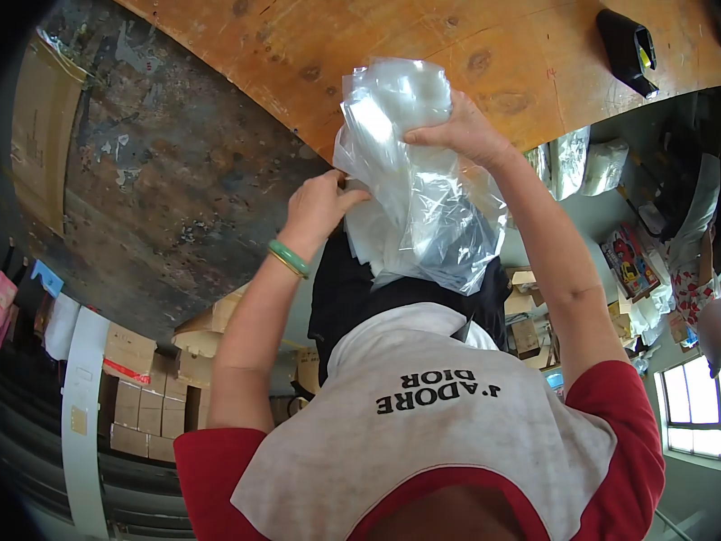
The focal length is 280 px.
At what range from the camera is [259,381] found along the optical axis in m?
0.301

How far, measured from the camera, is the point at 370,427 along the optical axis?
170 mm

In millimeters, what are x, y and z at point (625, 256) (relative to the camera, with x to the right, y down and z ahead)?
(1706, -105, 1171)

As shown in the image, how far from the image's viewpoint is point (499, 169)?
0.273 meters

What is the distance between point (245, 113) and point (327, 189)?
171 millimetres

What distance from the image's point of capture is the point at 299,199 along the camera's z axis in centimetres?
35.1

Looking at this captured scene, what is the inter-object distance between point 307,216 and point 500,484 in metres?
0.332

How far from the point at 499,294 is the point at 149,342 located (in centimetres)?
178.5

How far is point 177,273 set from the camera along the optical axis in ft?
2.195

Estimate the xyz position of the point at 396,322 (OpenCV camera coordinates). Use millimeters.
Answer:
(47, 69, 363)

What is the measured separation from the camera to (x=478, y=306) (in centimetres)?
39.0

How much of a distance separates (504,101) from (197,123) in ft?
1.467

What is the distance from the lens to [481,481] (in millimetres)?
105

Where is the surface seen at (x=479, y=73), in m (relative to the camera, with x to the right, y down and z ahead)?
(0.149, -0.258, 0.268)

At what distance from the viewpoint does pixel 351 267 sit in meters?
0.483

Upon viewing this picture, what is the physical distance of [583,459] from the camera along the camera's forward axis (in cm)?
10.6
